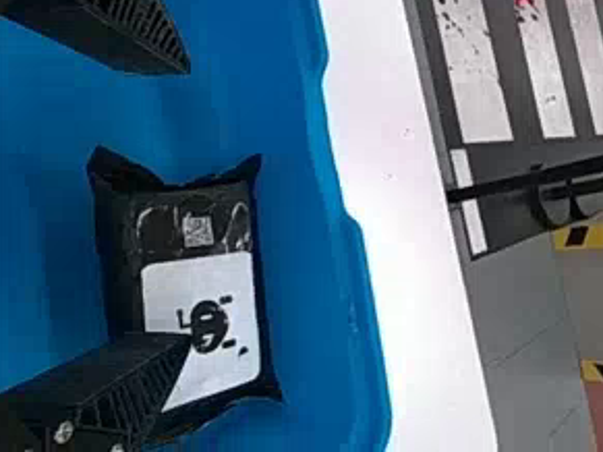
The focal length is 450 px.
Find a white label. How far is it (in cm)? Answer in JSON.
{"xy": [199, 301], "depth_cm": 20.8}
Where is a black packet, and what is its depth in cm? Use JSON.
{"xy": [175, 231], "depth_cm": 20.0}
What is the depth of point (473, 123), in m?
1.885
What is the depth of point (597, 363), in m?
2.065
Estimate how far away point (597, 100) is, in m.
2.937
